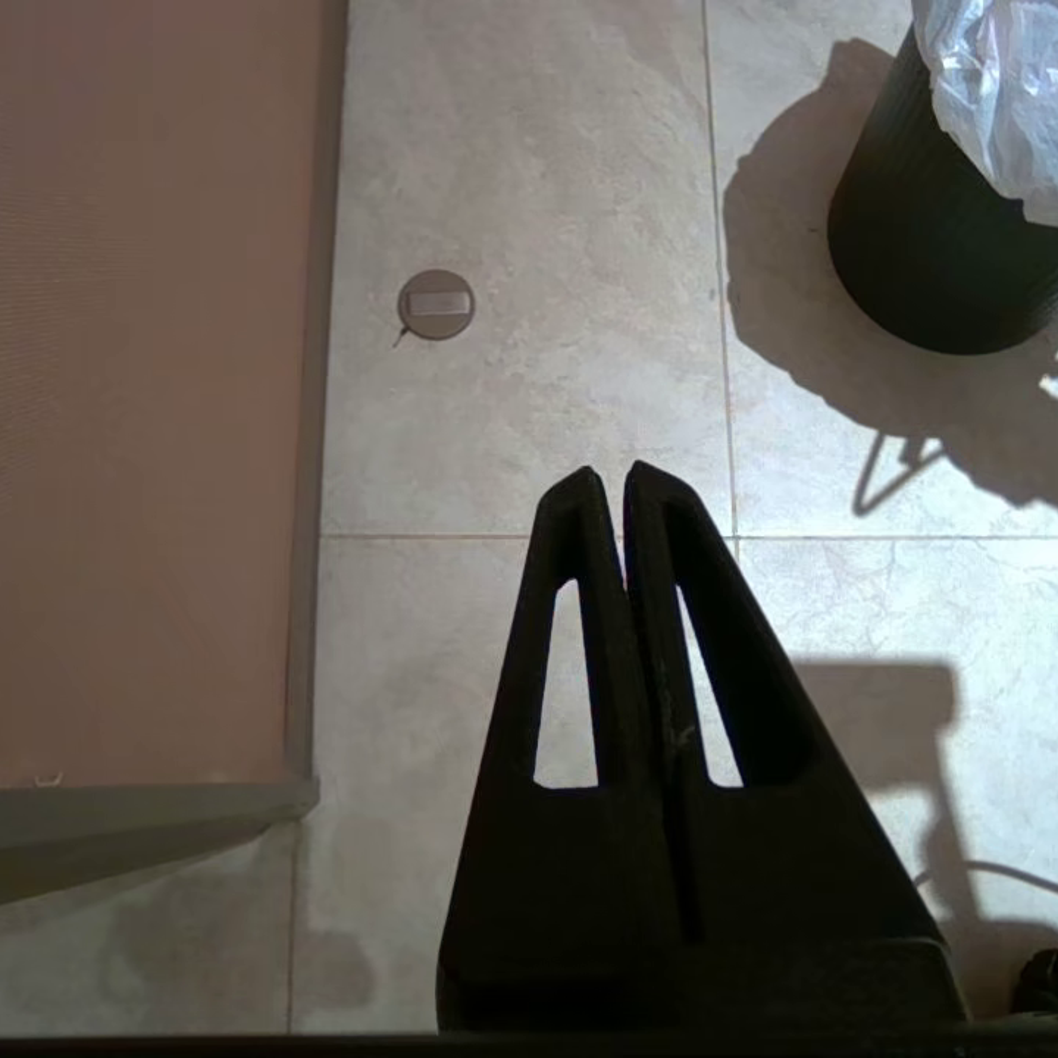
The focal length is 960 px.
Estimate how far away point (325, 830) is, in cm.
64.2
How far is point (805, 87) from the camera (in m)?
0.85
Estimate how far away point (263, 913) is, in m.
0.63
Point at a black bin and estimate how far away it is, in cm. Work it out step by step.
Position in the image: (941, 250)
Endpoints: (854, 145), (1052, 320)
Apparent size = √((1052 - 854)² + (320 - 145)²) = 264 px
Physical size ≈ 19.4 cm
Depth = focal length · physical size / apparent size = 960 · 19.4 / 264 = 70.5 cm
